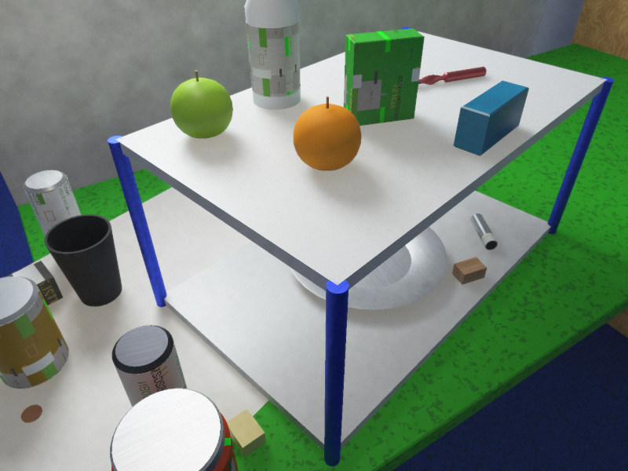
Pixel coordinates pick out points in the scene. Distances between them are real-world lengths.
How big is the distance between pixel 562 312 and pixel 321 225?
0.41 meters

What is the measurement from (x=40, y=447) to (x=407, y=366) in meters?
0.39

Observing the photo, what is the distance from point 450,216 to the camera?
78.2 centimetres

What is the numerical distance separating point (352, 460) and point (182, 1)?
2.788ft

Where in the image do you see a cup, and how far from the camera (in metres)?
[88, 264], 0.602 metres

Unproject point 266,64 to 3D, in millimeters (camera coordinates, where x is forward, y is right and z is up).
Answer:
(529, -51, 182)

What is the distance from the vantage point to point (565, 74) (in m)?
0.63

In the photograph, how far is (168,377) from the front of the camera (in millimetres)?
443

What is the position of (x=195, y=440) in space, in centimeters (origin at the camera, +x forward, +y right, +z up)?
(35.7, -8.5, -14.8)

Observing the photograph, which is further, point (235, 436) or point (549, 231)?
point (549, 231)

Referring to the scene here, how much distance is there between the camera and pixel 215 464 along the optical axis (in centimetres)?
35.4

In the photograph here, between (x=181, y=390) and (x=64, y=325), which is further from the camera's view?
(x=64, y=325)

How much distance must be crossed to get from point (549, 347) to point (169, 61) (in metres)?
0.84

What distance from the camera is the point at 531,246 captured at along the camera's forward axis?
0.72m

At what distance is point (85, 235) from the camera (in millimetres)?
654

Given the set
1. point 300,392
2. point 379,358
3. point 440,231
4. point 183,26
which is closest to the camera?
point 300,392

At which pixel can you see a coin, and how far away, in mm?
(31, 414), 533 mm

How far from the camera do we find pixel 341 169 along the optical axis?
45.9cm

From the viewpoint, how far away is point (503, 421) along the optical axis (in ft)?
4.63
